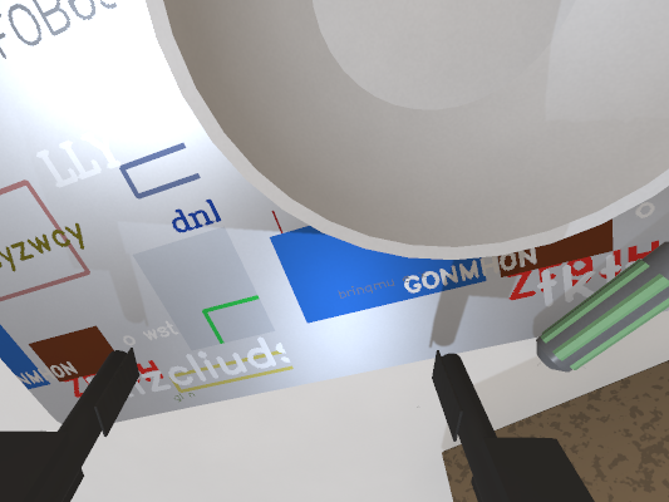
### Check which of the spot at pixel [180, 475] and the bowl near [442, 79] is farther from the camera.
the spot at pixel [180, 475]

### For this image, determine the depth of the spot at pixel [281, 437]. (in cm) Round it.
16 centimetres

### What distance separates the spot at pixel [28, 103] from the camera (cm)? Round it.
10 centimetres

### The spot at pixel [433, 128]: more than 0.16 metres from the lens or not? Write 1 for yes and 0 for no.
0

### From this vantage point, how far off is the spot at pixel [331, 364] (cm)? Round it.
14 centimetres

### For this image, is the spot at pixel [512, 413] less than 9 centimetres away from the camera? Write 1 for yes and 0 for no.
0

